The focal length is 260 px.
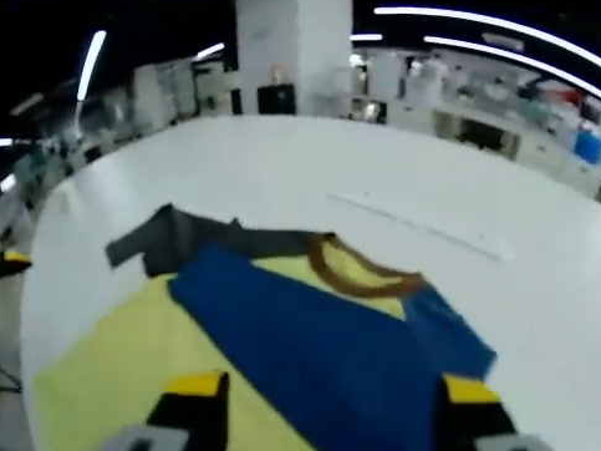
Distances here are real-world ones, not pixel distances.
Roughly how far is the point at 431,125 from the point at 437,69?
92.94 inches

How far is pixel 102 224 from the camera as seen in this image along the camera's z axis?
44.7cm

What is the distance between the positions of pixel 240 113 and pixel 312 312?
3456 mm

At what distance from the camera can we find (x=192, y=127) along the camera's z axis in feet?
4.410

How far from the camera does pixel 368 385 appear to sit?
161mm

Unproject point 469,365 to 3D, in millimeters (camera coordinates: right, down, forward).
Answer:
(135, 111, 156)

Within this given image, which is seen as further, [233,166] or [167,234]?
[233,166]

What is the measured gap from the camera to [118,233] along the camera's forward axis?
15.83 inches

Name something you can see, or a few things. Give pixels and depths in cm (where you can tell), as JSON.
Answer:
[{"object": "brown collar", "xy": [354, 270], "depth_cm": 26.8}, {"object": "thin white strip", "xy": [419, 222], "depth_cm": 35.2}, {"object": "blue band", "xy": [317, 350]}, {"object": "dark sleeve", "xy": [163, 239], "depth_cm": 34.8}]

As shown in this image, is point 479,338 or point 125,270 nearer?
point 479,338

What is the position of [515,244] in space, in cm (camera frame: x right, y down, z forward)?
(31.6, 1.9, 29.1)

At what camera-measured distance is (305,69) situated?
242.6 centimetres

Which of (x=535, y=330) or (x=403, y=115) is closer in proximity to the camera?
(x=535, y=330)

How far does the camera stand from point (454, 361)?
16.3 cm

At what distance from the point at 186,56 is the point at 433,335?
22.118 feet

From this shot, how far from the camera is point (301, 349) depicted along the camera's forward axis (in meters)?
0.196

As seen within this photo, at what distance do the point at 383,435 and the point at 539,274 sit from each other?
0.297 metres

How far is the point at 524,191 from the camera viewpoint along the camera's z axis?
0.449 meters
